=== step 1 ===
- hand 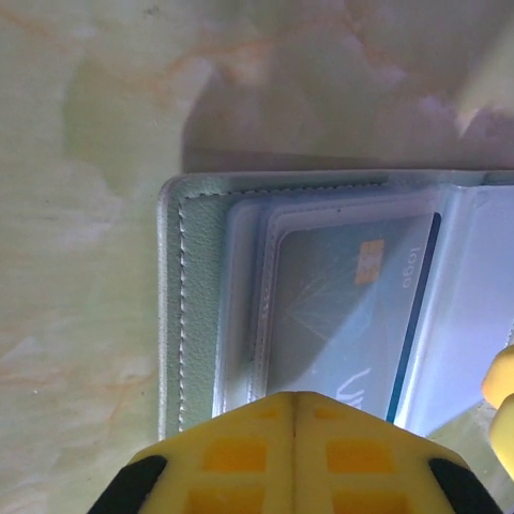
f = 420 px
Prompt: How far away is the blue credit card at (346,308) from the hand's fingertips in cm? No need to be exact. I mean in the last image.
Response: around 2cm

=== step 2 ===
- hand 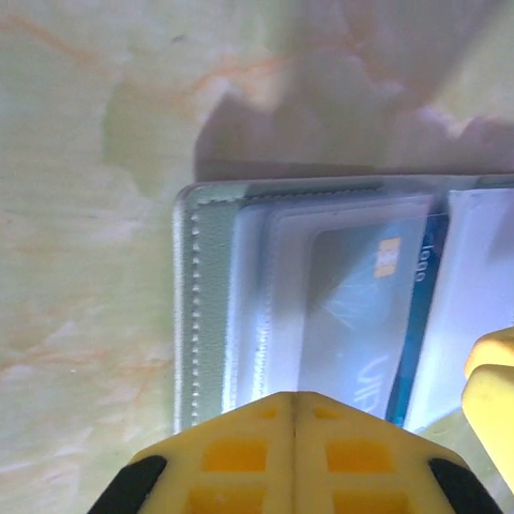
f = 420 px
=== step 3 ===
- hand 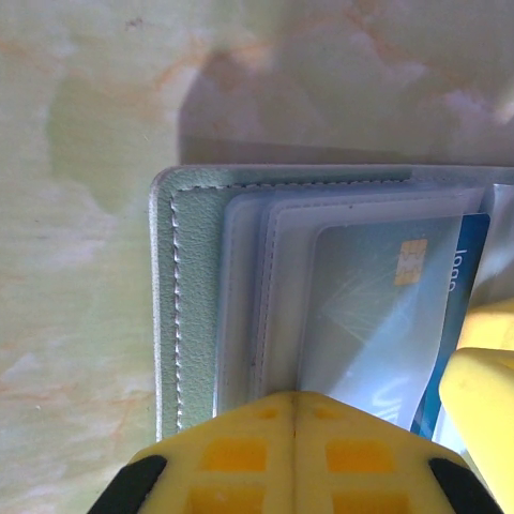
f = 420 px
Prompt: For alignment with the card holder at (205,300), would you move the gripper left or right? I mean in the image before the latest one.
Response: left

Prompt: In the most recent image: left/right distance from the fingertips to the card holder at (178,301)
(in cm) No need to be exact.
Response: left: 2cm

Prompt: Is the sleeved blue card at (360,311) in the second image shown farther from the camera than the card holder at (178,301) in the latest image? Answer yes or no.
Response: yes

